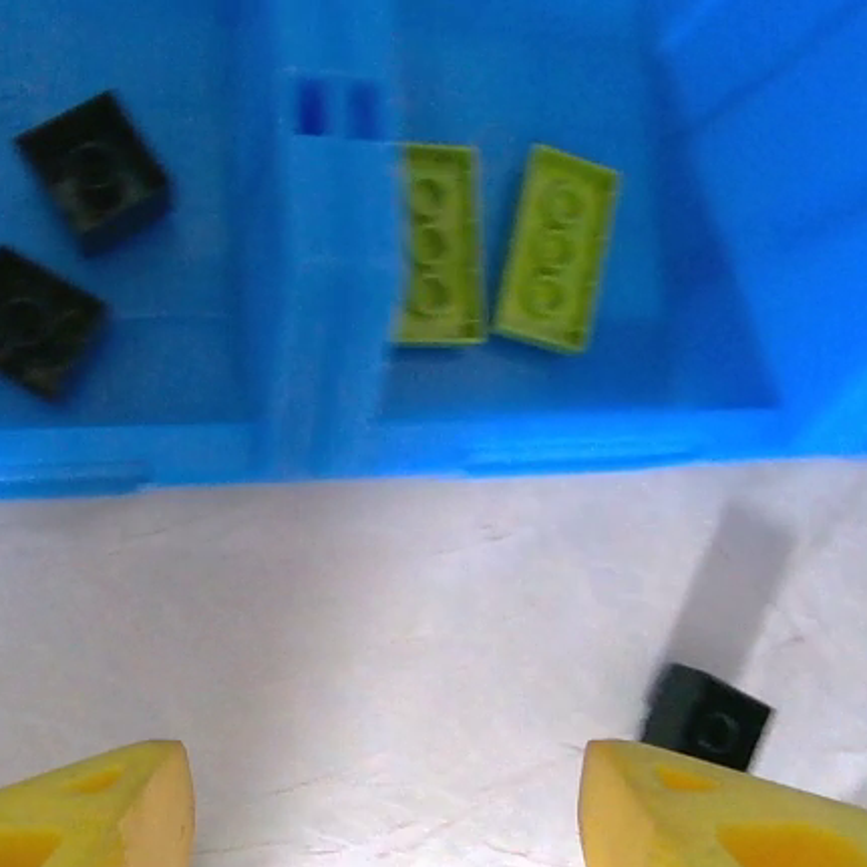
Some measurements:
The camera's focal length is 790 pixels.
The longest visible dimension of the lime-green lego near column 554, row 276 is 67mm.
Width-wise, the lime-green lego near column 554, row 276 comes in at 32mm.
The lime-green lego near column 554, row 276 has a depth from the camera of 263mm.
